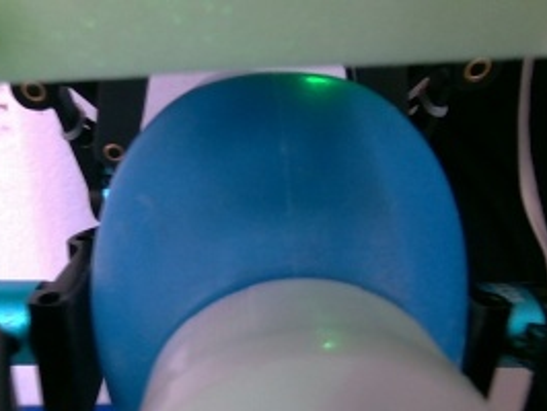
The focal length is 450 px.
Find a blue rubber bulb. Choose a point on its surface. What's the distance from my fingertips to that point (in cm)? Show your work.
Where the fingertips would meet: at (245, 276), depth ≈ 11.4 cm
Blue rubber bulb: at (282, 183), depth ≈ 8.2 cm
Ahead = object depth − fingertip depth = 8.2 − 11.4 = -3.2 cm
Right of the fingertips ≈ 0.4 cm
Down from the fingertips ≈ -1.9 cm
Straight-line distance = √(ahead² + right² + down²) = √((-3.2)² + 0.4² + (-1.9)²) = 3.7 cm
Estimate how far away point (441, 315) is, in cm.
8.6
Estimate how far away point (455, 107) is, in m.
0.382
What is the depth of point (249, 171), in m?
0.083
